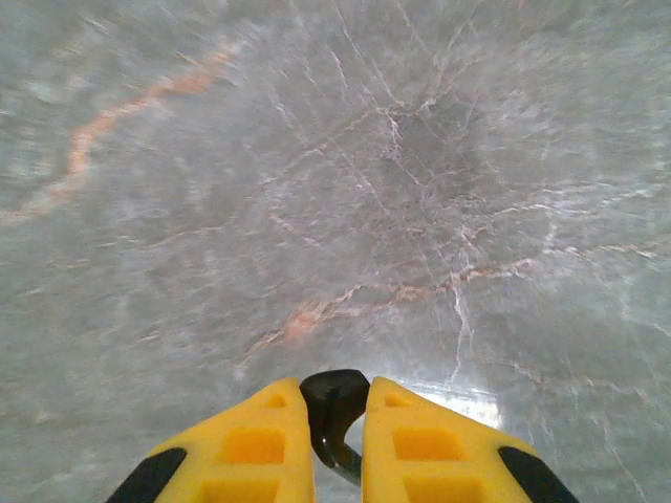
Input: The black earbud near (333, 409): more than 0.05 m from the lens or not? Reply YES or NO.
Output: YES
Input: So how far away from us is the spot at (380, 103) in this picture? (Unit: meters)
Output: 0.136 m.
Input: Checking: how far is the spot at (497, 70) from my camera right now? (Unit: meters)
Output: Close to 0.126 m.
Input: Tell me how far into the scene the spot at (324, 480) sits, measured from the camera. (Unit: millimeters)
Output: 183 mm, roughly.
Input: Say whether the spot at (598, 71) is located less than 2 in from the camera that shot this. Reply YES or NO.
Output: NO
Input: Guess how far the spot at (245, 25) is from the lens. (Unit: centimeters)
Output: Somewhere near 13.8 cm.
